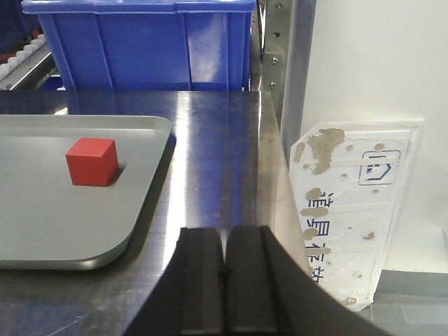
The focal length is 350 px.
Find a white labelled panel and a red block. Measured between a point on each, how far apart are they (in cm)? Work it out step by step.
White labelled panel: pixel (353, 209), depth: about 92.0 cm
Red block: pixel (91, 161), depth: about 31.6 cm
Difference across the image: about 48.5 cm
Depth difference = 92.0 - 31.6 = 60.4 cm
Distance = sqrt(difference across the image^2 + depth difference^2) = sqrt(48.5^2 + 60.4^2) = 77.5 cm
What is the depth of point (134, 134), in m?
0.427
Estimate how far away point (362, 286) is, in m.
1.056
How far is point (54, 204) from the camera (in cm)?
31.3
